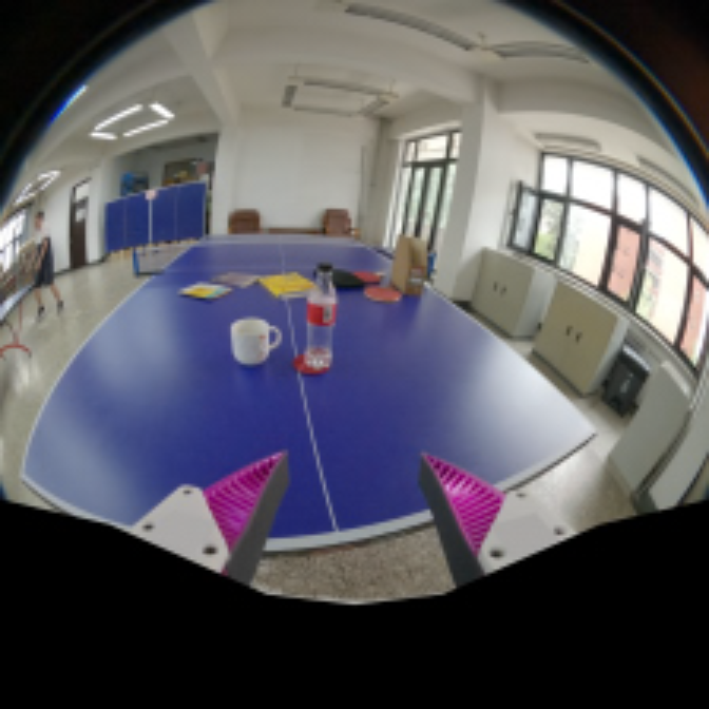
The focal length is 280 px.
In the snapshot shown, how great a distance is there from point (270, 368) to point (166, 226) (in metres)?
6.636

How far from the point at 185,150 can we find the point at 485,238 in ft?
28.554

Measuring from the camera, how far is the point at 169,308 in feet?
2.769

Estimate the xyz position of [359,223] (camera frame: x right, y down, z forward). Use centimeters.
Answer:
(11.0, -332.4, 652.3)

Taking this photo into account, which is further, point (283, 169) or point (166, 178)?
point (166, 178)

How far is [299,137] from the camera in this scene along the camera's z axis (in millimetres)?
4865

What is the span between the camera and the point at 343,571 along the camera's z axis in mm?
792

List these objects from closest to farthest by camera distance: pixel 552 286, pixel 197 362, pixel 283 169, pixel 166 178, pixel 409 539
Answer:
pixel 197 362 < pixel 409 539 < pixel 552 286 < pixel 283 169 < pixel 166 178

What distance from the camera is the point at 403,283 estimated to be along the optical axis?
4.057 feet

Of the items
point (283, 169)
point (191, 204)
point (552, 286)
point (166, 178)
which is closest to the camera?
point (552, 286)

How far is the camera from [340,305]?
102.6 cm

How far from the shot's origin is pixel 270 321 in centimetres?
83.8

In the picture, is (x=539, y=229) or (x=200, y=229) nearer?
(x=539, y=229)

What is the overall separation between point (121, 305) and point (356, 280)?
109.5 centimetres

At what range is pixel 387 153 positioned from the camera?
5450mm

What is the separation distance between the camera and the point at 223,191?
4.811 m

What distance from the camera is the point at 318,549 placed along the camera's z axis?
295 mm

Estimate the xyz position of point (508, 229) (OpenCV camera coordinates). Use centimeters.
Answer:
(225.8, -183.1, 332.5)

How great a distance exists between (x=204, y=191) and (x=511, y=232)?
20.017 feet

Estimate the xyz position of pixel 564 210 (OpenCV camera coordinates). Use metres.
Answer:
(3.069, -2.090, 2.686)

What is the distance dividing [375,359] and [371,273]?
0.833 meters

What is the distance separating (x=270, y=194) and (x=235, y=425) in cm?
659.8
